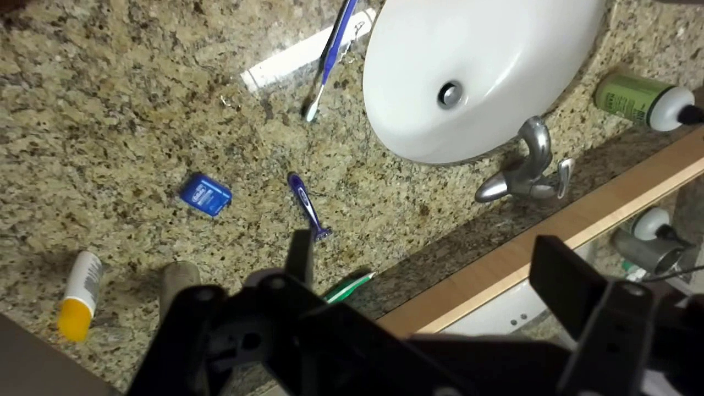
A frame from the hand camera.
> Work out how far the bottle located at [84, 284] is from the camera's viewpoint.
Its depth is about 45 centimetres.
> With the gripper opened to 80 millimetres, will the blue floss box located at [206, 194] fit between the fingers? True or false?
true
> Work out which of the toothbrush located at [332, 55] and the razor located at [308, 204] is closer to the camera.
The closer one is the toothbrush.
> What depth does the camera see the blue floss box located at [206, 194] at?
Close to 50 centimetres.
